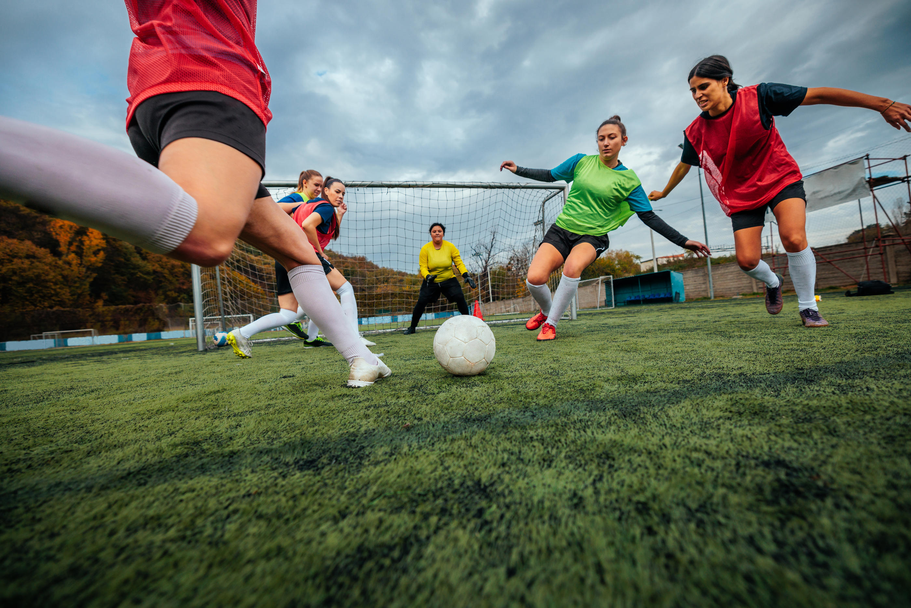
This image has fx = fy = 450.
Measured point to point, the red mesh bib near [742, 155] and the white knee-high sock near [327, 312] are 234 cm apart.
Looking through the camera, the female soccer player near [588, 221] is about 294 cm away.
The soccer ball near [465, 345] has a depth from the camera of 173 cm.
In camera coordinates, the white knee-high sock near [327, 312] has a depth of 163 cm.
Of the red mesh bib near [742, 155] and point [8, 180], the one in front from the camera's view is point [8, 180].
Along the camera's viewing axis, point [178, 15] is 116 cm out.
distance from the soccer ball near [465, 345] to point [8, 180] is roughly 132 cm
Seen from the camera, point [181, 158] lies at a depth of 110 cm.
